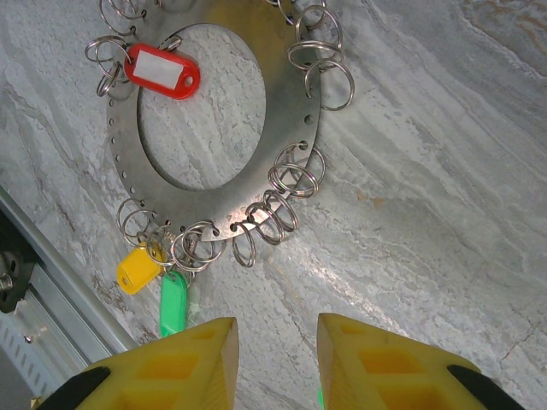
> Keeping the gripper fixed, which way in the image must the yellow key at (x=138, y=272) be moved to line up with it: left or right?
right
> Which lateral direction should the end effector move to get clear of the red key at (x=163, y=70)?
right
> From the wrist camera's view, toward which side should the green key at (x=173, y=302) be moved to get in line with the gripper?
right
